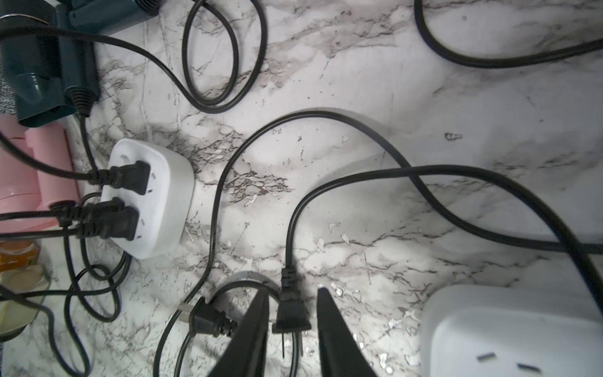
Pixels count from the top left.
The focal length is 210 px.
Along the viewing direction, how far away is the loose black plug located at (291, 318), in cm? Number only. 15.0
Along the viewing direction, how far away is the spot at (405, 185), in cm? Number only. 14.0
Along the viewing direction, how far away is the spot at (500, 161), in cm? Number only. 12.1
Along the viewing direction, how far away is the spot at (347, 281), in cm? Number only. 15.2
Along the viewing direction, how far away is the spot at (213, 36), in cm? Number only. 21.0
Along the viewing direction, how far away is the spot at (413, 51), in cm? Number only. 14.1
